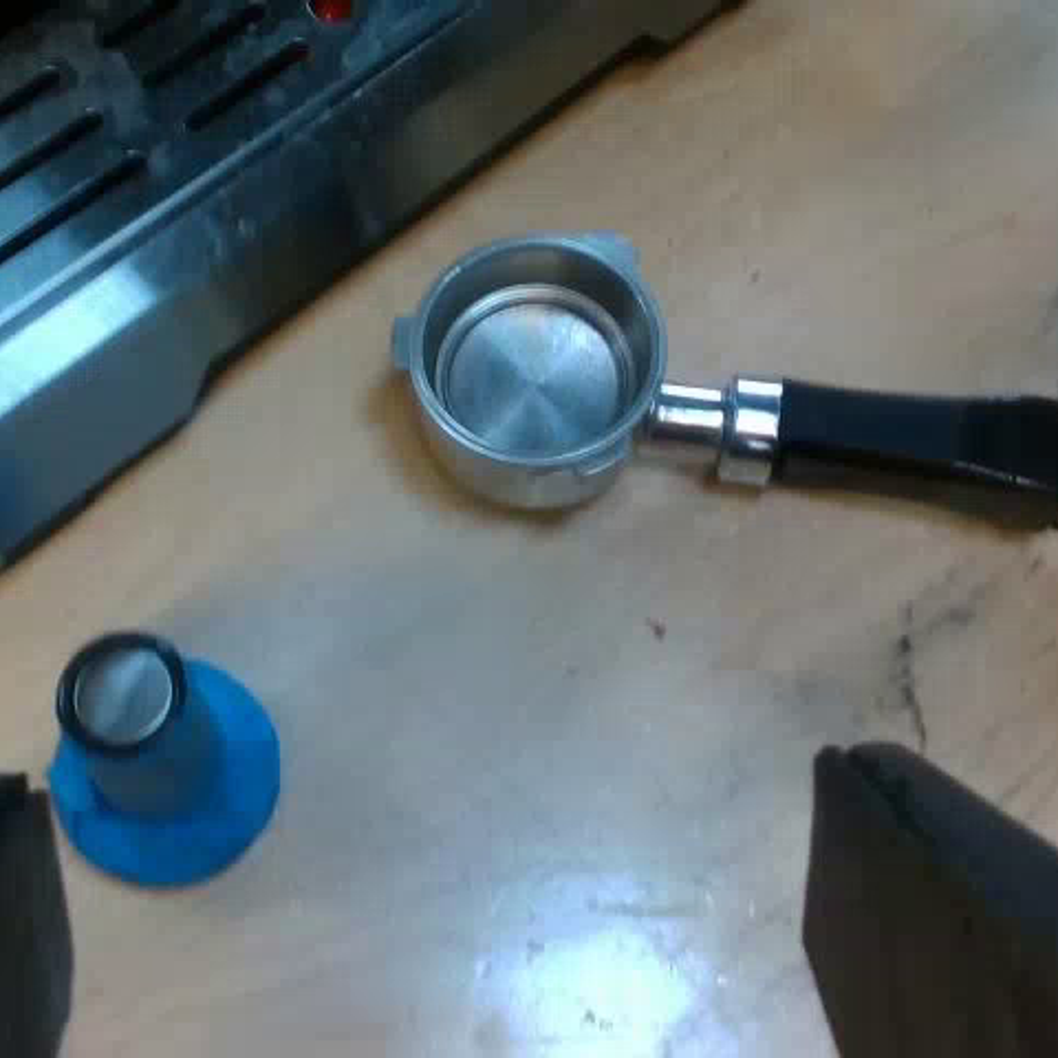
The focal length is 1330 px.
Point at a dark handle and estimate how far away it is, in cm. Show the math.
Location: (1006, 461)
Endpoints: (928, 502), (935, 398)
Size in the image = sqrt((935 - 928)^2 + (502 - 398)^2) = 104 px
Real size ≈ 2.5 cm
Distance from the camera = focal length * real size / size in the image = 1330 * 2.5 / 104 = 32.0 cm
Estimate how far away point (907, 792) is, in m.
0.104
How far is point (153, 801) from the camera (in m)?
0.271
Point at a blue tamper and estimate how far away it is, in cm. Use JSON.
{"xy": [162, 781], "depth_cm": 26.0}
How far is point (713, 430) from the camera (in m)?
0.324
